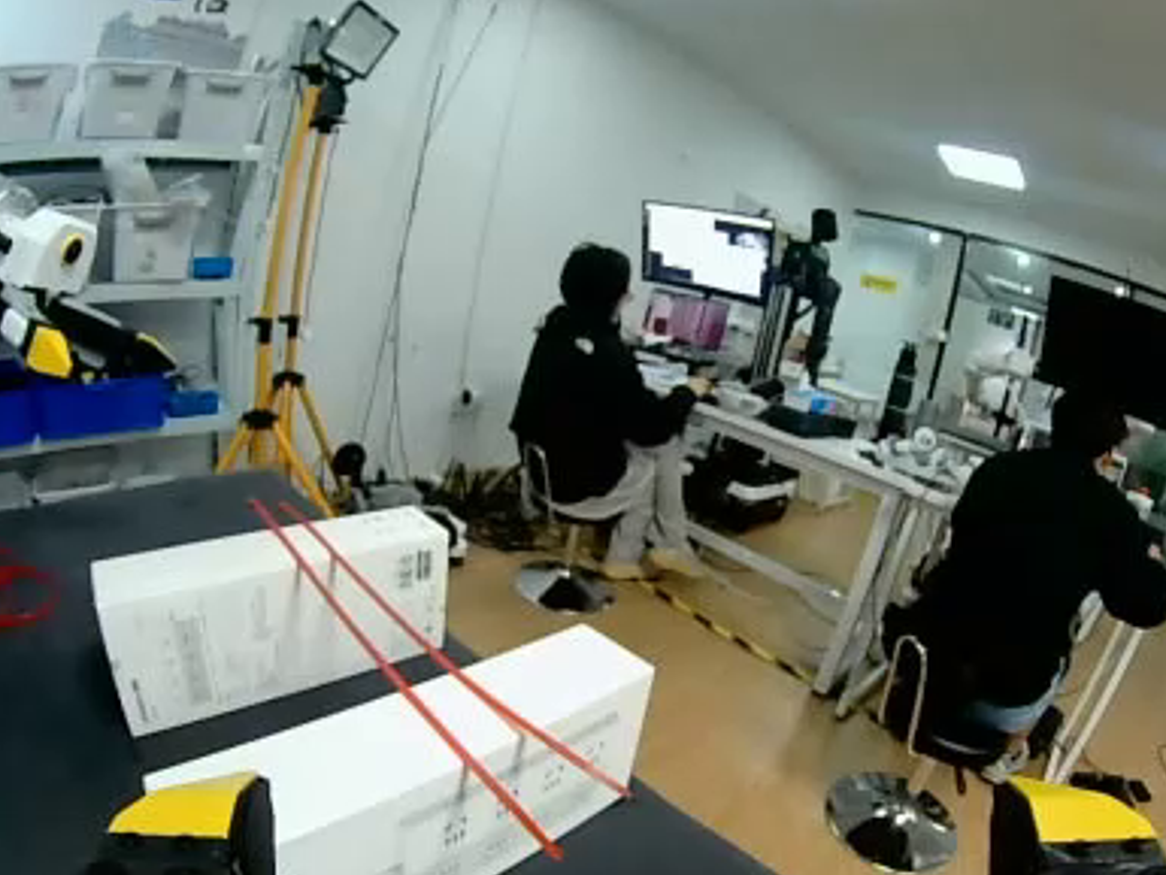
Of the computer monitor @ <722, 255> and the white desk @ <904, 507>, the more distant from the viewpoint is the computer monitor.
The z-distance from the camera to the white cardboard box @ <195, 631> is 34.5 cm.
